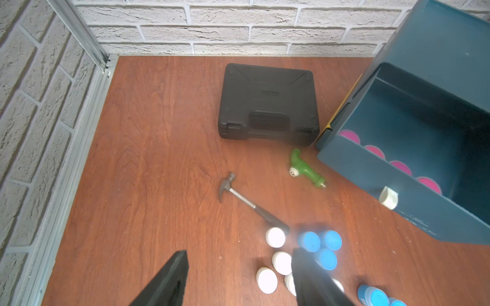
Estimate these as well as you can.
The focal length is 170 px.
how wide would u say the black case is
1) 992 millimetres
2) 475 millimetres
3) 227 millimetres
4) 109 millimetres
3
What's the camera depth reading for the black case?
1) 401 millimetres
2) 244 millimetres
1
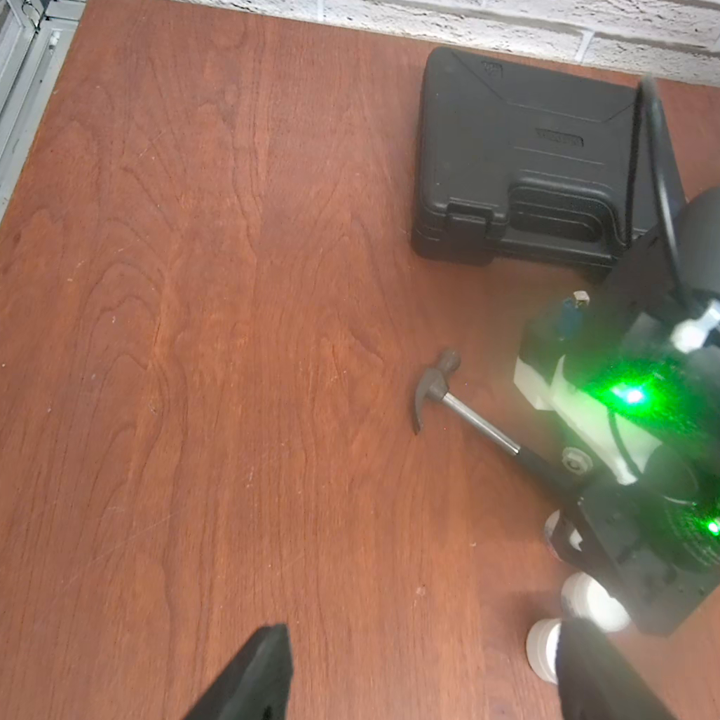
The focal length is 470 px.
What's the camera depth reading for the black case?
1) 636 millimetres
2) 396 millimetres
2
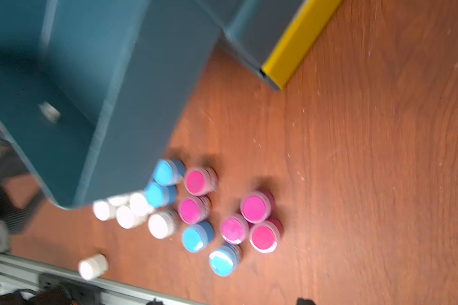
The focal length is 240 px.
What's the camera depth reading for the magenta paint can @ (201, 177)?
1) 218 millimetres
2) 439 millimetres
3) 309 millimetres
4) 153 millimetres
3
